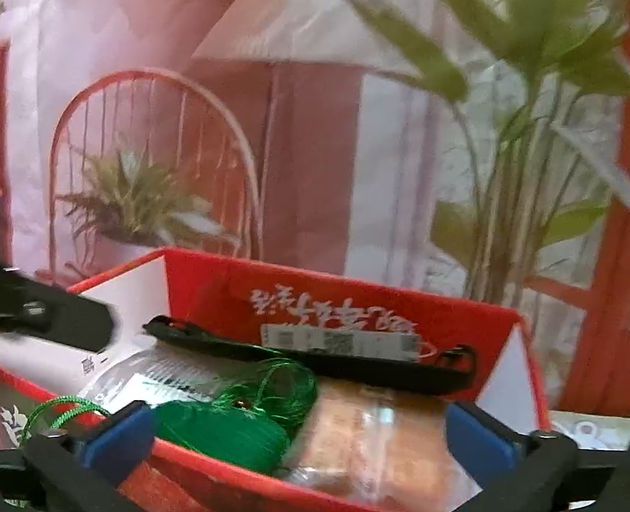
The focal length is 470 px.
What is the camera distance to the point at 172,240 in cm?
65.5

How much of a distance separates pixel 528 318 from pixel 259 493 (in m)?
0.426

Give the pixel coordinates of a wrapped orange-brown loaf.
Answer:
[375,447]

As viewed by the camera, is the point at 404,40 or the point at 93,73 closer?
the point at 404,40

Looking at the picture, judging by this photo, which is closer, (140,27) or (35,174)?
(140,27)

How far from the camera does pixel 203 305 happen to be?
0.413m

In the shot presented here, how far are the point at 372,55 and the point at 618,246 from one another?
13.35 inches

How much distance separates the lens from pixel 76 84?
664 millimetres

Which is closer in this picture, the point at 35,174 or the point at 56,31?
the point at 56,31

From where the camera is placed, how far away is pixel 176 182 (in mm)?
633

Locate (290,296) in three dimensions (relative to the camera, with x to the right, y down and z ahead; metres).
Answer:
(-0.020, 0.032, 0.385)

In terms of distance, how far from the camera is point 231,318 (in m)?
0.407

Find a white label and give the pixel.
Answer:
(142, 383)

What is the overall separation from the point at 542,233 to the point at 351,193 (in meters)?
0.219

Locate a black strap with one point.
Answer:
[311, 350]

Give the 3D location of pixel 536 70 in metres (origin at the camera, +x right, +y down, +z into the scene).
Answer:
(0.231, -0.196, 0.433)

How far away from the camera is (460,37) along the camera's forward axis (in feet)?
1.496

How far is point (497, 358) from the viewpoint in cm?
33.8

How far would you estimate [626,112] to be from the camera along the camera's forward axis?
1.326ft

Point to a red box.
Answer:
(503, 338)

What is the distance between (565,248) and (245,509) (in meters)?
0.438
